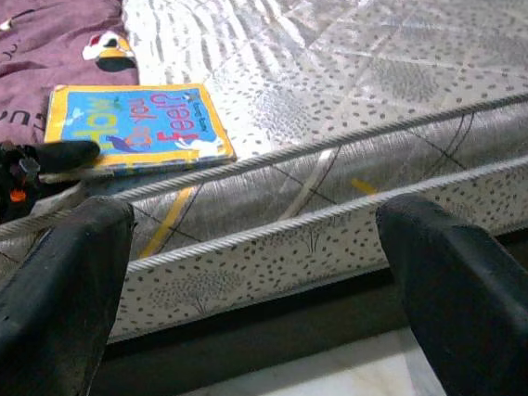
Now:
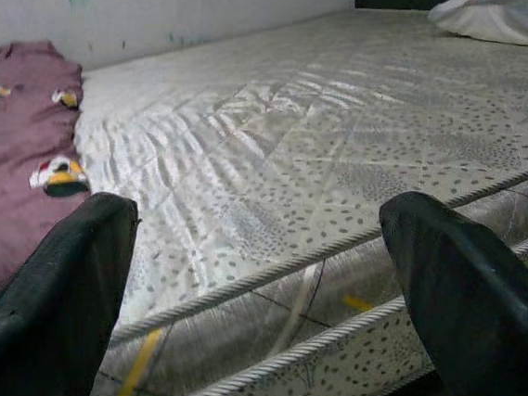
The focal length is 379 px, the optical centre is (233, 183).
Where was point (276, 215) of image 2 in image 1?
[305, 103]
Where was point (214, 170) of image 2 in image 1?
[254, 56]
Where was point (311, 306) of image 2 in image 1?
[321, 184]
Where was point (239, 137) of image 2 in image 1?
[283, 24]
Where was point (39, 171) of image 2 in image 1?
[91, 45]
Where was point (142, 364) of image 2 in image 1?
[176, 210]
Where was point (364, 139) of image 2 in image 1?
[410, 35]
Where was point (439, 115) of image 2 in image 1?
[502, 13]
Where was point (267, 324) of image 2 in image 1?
[281, 193]
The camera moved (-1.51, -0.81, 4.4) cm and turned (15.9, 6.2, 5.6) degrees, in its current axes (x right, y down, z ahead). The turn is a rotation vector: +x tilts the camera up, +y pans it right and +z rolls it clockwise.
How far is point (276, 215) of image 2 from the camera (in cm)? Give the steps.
Same point in image 1: (305, 103)
Lens distortion: small
Without the rotation = (305, 103) rotated by (-15.9, -6.2, -5.6) degrees = (259, 205)
Disparity in x = 259 - 276 = -17 px
Pixels from centre = 259 - 233 = 26 px
Depth = (focal length * move right - pixels from centre * move ahead) / disparity = (379 * (-1.51) - 26 * 4.4) / (-17) = (-572.29 - 114.4) / (-17) = -686.69 / (-17) = 40.4 cm
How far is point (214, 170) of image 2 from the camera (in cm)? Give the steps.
Same point in image 1: (254, 56)
Lens distortion: small
Without the rotation = (254, 56) rotated by (-15.9, -6.2, -5.6) degrees = (206, 166)
Disparity in x = 206 - 214 = -8 px, too small to triangulate
Depth by eye ~ 52.2 cm
